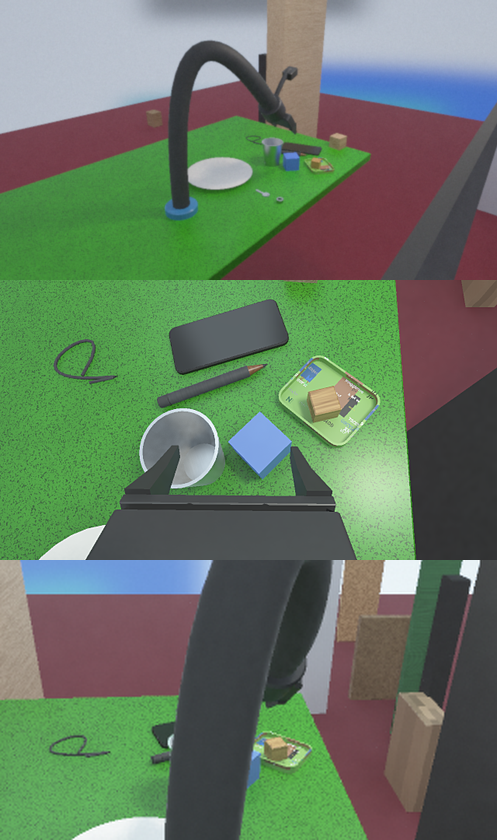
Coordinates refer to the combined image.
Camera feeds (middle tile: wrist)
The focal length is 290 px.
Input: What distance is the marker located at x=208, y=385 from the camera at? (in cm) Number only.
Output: 36.4
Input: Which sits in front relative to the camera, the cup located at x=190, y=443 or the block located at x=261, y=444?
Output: block
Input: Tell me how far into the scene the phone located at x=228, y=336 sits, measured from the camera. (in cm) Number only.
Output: 39.1
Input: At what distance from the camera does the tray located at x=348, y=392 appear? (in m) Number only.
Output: 0.350
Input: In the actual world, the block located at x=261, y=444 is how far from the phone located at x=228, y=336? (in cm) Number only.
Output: 17.3
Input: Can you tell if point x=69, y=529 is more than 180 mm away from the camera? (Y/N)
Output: Y
